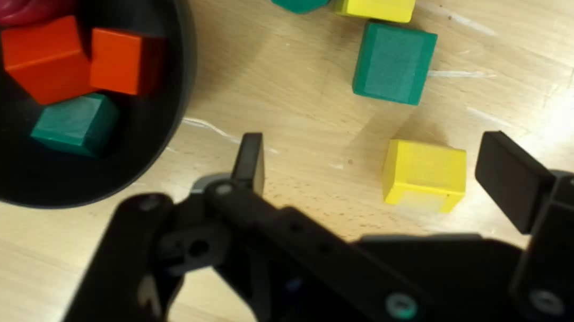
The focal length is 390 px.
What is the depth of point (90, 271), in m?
0.082
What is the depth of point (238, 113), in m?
0.255
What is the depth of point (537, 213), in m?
0.124
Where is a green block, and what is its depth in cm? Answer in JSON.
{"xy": [76, 123], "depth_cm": 22.7}
